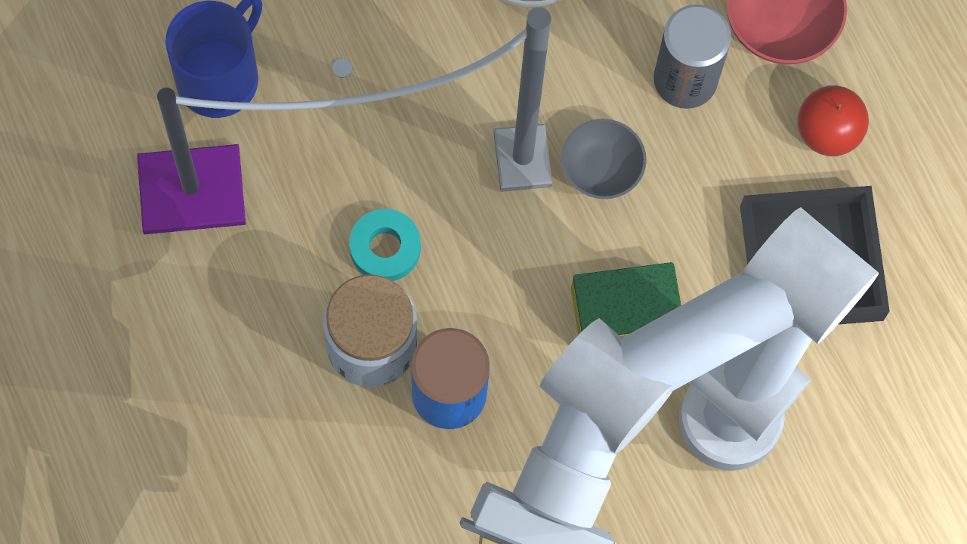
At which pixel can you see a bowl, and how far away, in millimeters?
[603,159], 2504 millimeters

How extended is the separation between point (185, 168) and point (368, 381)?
27.3 cm

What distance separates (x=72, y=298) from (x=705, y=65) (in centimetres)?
66.7

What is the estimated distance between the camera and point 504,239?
8.135ft

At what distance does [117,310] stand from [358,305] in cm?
26.4

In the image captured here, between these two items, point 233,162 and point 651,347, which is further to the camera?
point 233,162

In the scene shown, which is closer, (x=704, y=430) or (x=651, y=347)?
(x=651, y=347)

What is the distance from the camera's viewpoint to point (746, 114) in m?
2.53

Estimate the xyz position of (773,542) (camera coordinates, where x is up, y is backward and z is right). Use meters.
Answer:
(-0.262, -2.395, 0.281)

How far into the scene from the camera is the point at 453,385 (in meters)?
2.32

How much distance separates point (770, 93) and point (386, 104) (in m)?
0.39

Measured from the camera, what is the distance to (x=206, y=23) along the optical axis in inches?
97.70

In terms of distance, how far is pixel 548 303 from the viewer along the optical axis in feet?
8.07

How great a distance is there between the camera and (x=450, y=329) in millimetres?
2339

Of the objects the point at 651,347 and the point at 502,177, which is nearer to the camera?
the point at 651,347

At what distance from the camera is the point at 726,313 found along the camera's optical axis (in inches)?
78.47

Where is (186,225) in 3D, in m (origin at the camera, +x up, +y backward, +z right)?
(0.046, -2.461, -0.296)

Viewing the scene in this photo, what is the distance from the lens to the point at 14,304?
2.45 metres
